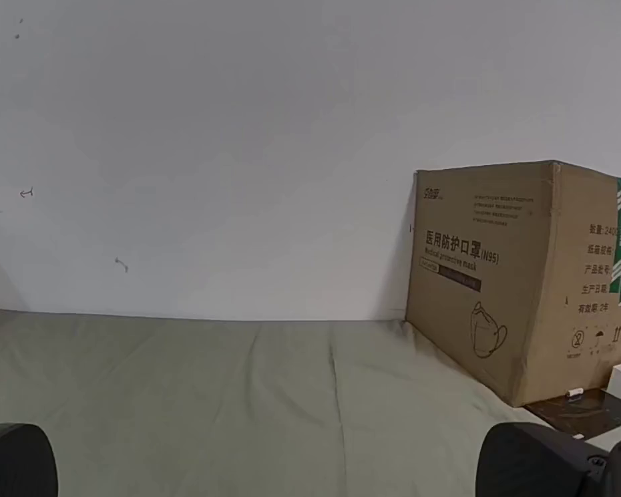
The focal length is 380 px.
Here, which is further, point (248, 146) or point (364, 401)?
point (248, 146)

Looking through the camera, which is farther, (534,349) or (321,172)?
(321,172)

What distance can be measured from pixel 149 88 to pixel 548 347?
122.9 cm

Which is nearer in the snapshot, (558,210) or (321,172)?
(558,210)

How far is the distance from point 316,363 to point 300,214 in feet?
1.548

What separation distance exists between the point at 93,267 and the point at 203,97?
0.626 m

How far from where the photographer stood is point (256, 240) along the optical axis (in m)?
1.131

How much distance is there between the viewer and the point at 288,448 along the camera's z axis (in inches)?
21.06

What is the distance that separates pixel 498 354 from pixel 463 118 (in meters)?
0.803

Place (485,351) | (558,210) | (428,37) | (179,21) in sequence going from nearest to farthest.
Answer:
(558,210), (485,351), (179,21), (428,37)

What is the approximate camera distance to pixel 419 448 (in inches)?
21.50

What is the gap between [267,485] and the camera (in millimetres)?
446

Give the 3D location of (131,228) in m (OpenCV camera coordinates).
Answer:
(-0.536, -0.061, 1.051)

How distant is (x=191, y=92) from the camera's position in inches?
40.57

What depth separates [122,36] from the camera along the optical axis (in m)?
0.958

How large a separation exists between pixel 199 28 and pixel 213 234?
646 mm

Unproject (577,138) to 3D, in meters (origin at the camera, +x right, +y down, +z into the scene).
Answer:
(1.110, -0.443, 1.289)

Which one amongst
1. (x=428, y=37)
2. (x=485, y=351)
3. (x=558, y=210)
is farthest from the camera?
(x=428, y=37)

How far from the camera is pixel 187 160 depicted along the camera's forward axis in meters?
1.059

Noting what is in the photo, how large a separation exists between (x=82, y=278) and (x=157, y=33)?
2.644 feet

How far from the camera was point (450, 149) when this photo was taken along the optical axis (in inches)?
47.47

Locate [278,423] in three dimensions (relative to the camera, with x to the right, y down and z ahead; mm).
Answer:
(-48, 298, 601)

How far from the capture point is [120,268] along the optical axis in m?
1.059
